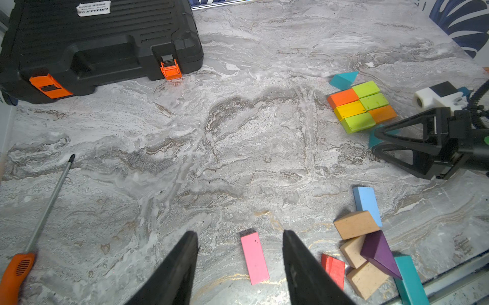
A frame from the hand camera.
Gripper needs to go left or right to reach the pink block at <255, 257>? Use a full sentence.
In the photo, the pink block at <255, 257> is found to the right of the gripper.
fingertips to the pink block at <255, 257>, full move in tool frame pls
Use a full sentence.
The hand-frame displacement from the fingertips to the pink block at <255, 257> is 2.2 cm to the right, 17.5 cm down and 9.7 cm forward.
